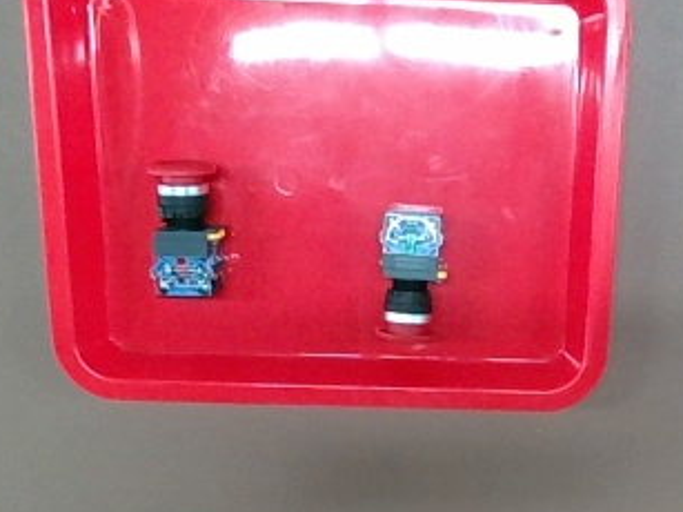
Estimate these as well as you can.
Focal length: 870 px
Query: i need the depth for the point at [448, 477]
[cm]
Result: 55 centimeters
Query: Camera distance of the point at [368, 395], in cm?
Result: 52 centimeters
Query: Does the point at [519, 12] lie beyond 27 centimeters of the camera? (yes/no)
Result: Yes
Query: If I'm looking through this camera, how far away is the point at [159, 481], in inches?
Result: 22 inches
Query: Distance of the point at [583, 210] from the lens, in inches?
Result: 20 inches
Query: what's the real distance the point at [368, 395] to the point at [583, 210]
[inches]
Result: 7 inches
